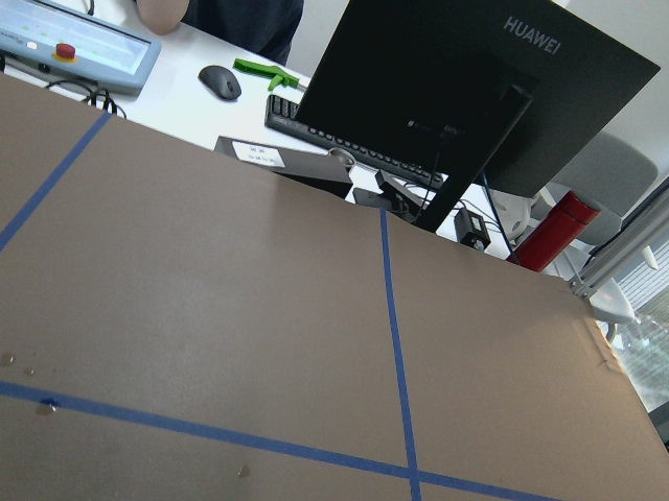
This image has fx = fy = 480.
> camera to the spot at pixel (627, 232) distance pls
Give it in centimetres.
74.3 centimetres.
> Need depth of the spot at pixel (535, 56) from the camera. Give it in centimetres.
72.6 centimetres.
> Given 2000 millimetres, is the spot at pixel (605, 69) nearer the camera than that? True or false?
True.
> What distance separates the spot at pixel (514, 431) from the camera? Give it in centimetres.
52.8 centimetres.
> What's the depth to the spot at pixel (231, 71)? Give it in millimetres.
1036 millimetres.
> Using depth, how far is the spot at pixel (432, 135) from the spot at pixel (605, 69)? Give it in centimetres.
28.5 centimetres.
